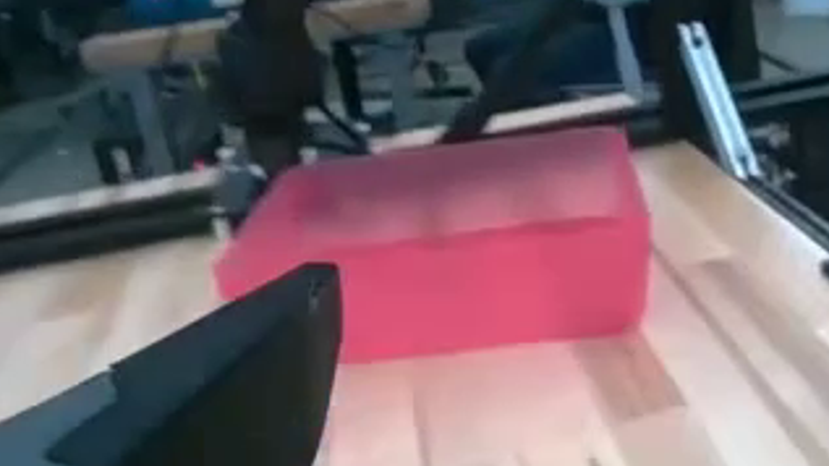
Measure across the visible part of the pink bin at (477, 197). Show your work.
Actual span ≈ 24.5 cm
Edges: (218, 274), (649, 225)
Span in pixels = √((649 − 218)² + (274 − 225)²) = 434 px
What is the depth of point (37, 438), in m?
0.06
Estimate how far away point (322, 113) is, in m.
0.73
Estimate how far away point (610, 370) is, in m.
0.46
